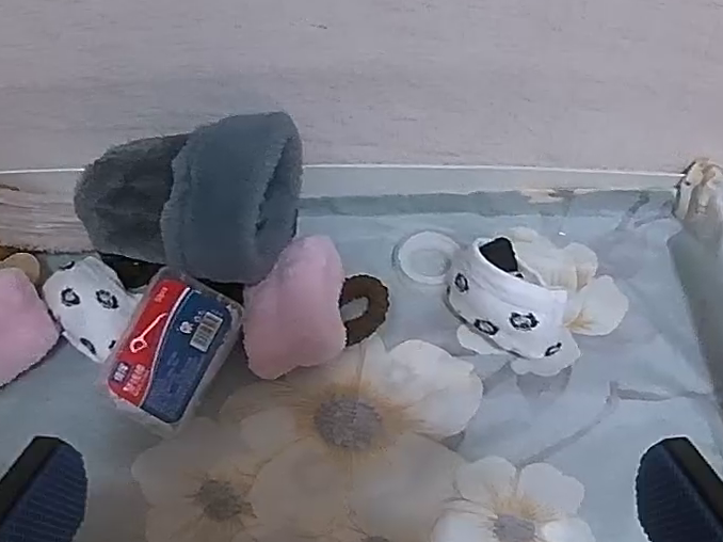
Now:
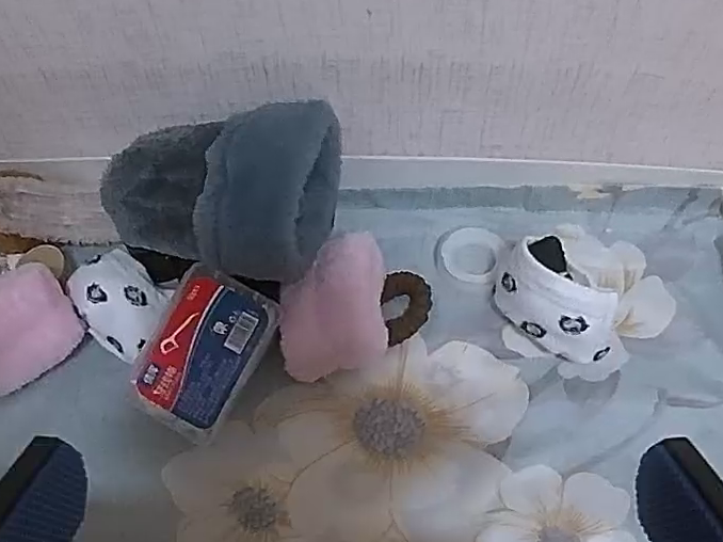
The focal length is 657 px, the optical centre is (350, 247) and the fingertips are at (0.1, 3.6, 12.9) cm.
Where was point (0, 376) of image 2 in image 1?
out of view
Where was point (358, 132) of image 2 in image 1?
[316, 141]
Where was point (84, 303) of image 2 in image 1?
[59, 306]
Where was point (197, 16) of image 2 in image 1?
[156, 30]
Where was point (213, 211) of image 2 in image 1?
[179, 217]
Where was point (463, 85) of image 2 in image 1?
[413, 93]
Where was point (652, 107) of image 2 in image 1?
[597, 109]
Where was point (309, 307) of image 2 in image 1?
[271, 308]
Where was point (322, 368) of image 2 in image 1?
[283, 366]
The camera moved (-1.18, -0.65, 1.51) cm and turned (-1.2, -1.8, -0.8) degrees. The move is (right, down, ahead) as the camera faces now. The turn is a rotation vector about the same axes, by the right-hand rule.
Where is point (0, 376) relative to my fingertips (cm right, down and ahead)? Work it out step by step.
Same point in image 1: out of view, so can't triangulate
Depth ≈ 31.3 cm
Right of the camera ≈ -18.9 cm
Down from the camera ≈ 6.9 cm
Offset = (right, down, depth) − fingertips = (-18.9, 6.9, 31.3) − (0.1, 3.6, 12.9) = (-19.0, 3.3, 18.4) cm
Would closing now pinch that exact spot? no
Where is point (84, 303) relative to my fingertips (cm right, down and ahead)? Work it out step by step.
Same point in image 1: (59, 306)
Lens distortion: large, but it has little effect on this depth
Without the rotation = (59, 306) rotated by (1.2, 1.8, 0.8) degrees = (83, 288)
Disparity in y = 288 − 303 = -15 px
Pixels from centre = 288 − 247 = 41 px
Depth = (focal length × move down − pixels from centre × move ahead) ÷ disparity = (657 × (-0.65) − 41 × 1.51) ÷ (-15) = (-427.05 − 61.91) ÷ (-15) = -488.96 ÷ (-15) = 32.6 cm
Right of the camera ≈ -14.1 cm
Down from the camera ≈ 3.0 cm
Offset = (right, down, depth) − fingertips = (-14.1, 3.0, 32.6) − (0.1, 3.6, 12.9) = (-14.2, -0.6, 19.7) cm
Would closing now pinch that exact spot? no
